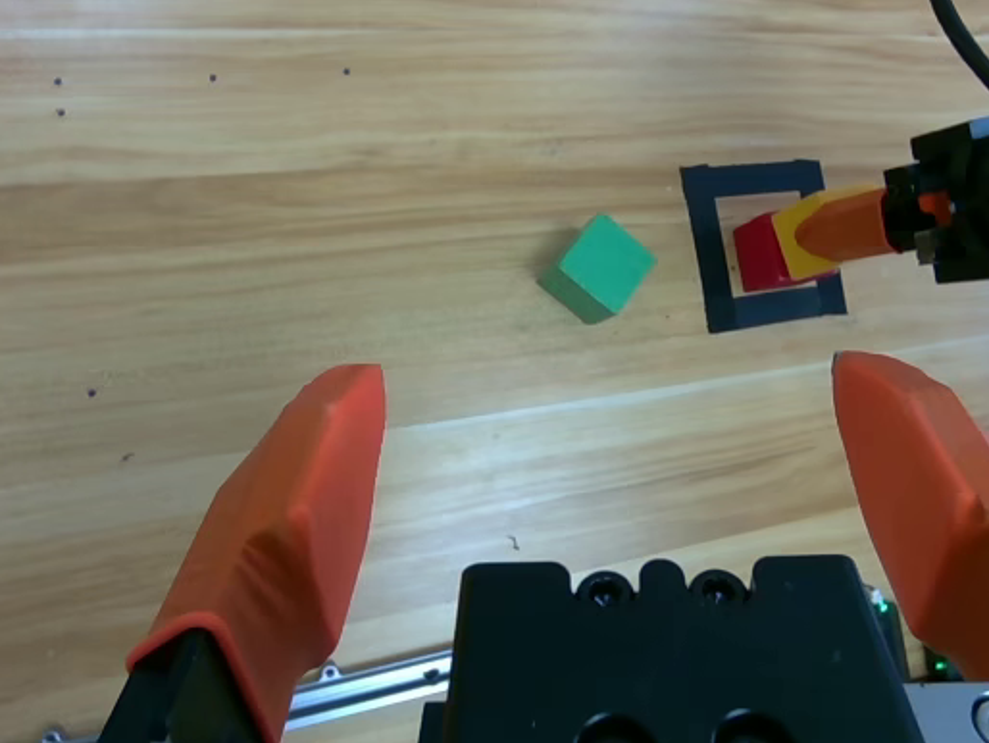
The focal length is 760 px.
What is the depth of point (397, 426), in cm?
39.0
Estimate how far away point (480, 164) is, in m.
0.422
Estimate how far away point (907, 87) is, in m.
0.523
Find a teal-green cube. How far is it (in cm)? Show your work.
Position in the image: (601, 270)
Edges: (568, 307), (632, 235)
Span in pixels = sqrt((632 - 568)^2 + (307 - 235)^2) = 96 px
True span: about 5.2 cm
Depth = focal length * true span / span in pixels = 760 * 5.2 / 96 = 41.2 cm
